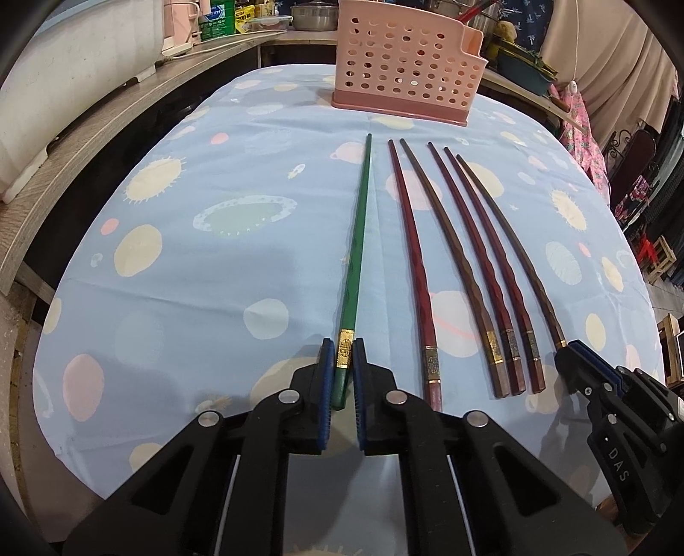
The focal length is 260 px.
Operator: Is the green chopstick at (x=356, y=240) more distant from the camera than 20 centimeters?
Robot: No.
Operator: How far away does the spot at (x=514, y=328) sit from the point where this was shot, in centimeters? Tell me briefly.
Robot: Seen from the camera, the spot at (x=514, y=328) lies at a depth of 14 centimeters.
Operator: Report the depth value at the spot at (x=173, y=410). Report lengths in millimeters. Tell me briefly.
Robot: The distance from the camera to the spot at (x=173, y=410) is 102 millimeters.
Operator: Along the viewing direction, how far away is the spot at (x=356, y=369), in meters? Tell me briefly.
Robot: The estimated depth of the spot at (x=356, y=369) from the camera is 0.10 meters.
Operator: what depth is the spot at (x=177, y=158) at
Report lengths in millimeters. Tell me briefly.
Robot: The spot at (x=177, y=158) is at a depth of 208 millimeters.
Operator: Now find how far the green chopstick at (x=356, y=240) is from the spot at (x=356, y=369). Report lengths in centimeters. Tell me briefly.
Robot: The Euclidean distance from the spot at (x=356, y=369) to the green chopstick at (x=356, y=240) measures 9 centimeters.
